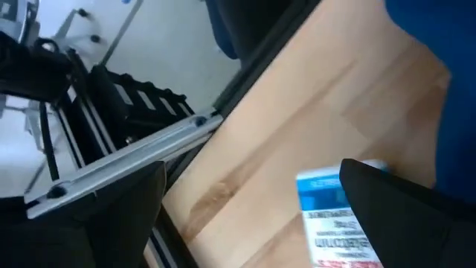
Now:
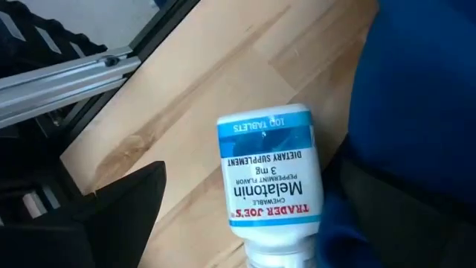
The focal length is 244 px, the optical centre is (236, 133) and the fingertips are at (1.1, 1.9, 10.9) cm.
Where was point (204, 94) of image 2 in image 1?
[280, 147]
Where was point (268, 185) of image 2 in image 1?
[348, 239]
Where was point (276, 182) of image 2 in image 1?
[356, 236]
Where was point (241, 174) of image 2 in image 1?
[321, 227]
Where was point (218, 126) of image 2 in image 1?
[297, 181]
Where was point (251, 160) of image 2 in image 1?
[331, 214]
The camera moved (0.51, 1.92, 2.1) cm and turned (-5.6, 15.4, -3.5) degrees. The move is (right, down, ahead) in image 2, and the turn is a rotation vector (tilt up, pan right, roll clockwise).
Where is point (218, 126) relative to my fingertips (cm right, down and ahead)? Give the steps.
Match in image 1: (297, 181)
Lens distortion: small
With the camera's turn undone = (297, 181) rotated by (5.6, -15.4, 3.5) degrees = (228, 157)
Shift in y = 157 - 126 = 31 px
Pixels from centre = 157 - 133 = 24 px
Depth = (focal length × move down - pixels from centre × move ahead) / shift = (244 × 1.92 - 24 × 2.1) / 31 = (468.48 - 50.4) / 31 = 418.08 / 31 = 13.5 cm
Right of the camera = (x - centre x) × depth / focal length = (218 - 236) × 13.5 / 244 = -1.0 cm
Down from the camera = (y - centre y) × depth / focal length = (126 - 133) × 13.5 / 244 = -0.4 cm
Offset = (right, down, depth) - fingertips = (-1.0, -0.4, 13.5) - (1.1, 1.9, 10.9) = (-2.1, -2.3, 2.6) cm
Between the fingers? no
